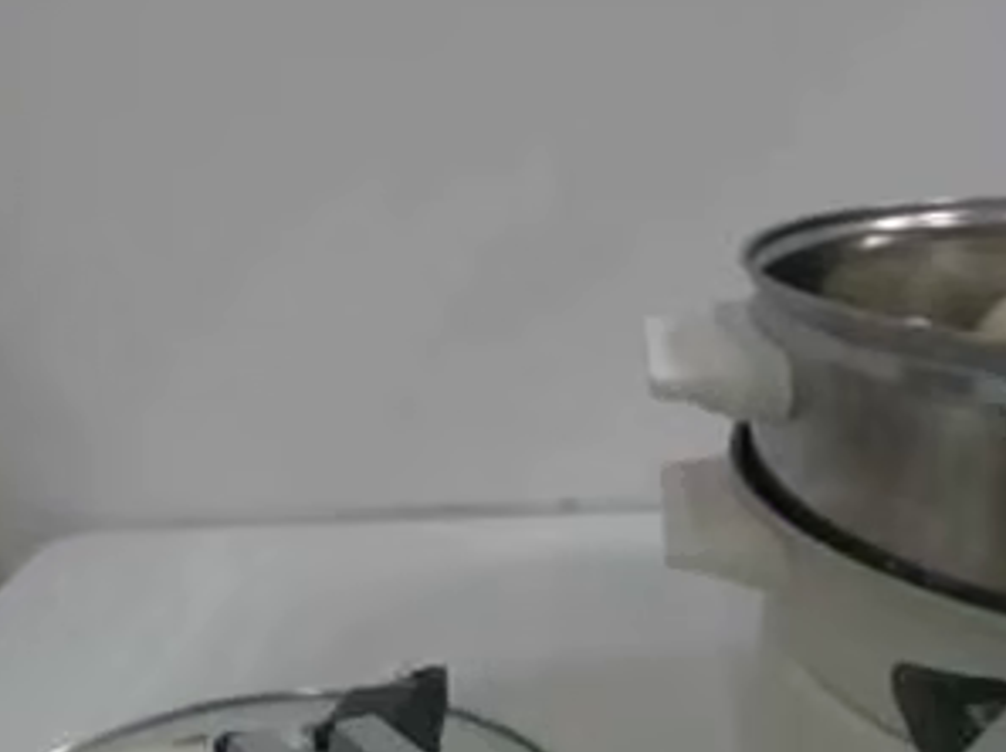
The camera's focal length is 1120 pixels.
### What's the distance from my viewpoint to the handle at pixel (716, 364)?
13.9 in

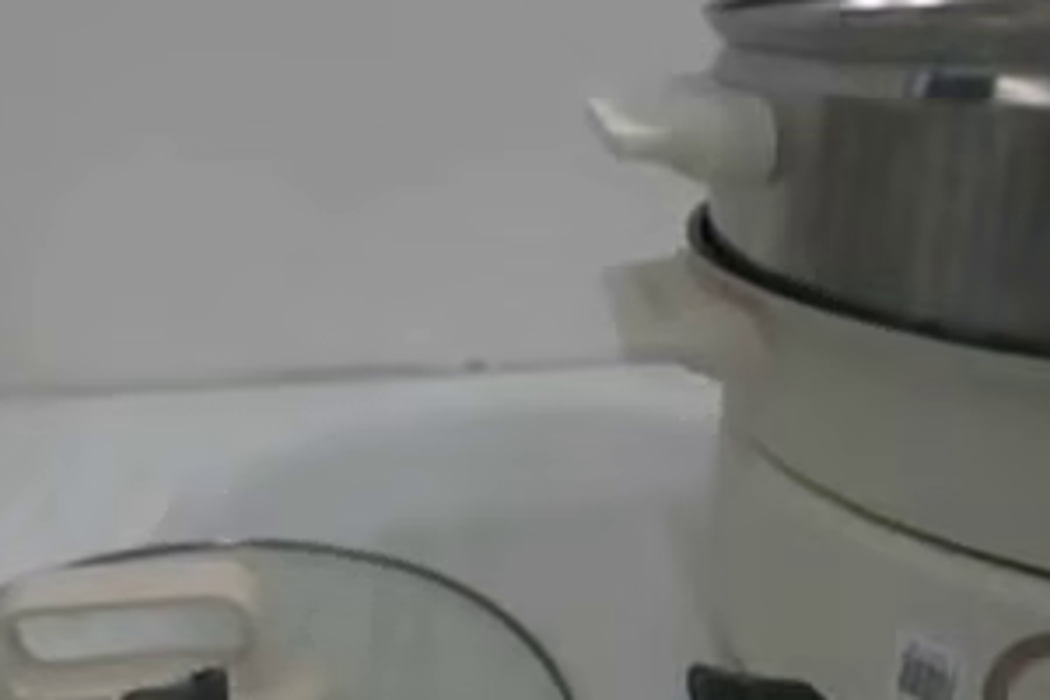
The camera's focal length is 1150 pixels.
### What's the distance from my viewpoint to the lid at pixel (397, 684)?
16.0 in

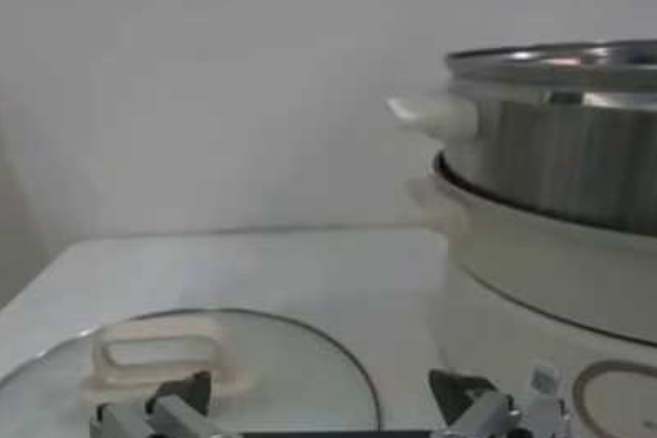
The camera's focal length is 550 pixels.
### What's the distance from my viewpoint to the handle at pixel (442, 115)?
12.3 in

